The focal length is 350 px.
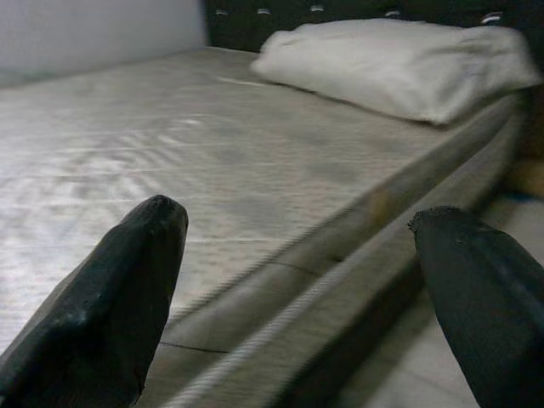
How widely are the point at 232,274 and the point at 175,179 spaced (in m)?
0.25

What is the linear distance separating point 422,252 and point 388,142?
23.32 inches

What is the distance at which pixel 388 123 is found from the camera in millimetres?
738

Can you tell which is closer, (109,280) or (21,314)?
(109,280)

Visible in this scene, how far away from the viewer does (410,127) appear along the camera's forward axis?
27.84 inches

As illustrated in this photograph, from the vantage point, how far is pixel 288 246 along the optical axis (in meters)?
0.41

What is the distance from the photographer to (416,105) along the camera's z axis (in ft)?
2.23

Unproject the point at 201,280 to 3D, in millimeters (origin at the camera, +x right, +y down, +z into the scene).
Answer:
(-78, 84, 373)

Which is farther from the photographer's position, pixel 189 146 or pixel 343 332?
pixel 189 146

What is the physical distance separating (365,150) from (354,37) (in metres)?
0.36

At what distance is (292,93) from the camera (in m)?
0.96

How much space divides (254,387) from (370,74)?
0.64 metres

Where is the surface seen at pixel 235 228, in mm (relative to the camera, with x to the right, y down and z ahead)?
(-50, 34, 447)

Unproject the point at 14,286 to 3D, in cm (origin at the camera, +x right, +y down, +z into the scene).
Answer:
(-28.7, 9.3, 38.2)

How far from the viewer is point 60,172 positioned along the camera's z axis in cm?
61.5

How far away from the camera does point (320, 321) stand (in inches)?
18.64

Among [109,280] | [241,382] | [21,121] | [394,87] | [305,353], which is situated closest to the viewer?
[109,280]

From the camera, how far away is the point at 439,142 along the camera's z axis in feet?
2.12

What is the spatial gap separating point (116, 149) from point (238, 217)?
1.218 feet

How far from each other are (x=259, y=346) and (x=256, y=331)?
0.02 meters

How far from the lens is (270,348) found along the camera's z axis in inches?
16.09

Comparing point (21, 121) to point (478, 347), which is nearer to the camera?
point (478, 347)

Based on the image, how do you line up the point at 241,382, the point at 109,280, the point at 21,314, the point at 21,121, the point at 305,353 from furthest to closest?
the point at 21,121, the point at 305,353, the point at 241,382, the point at 21,314, the point at 109,280
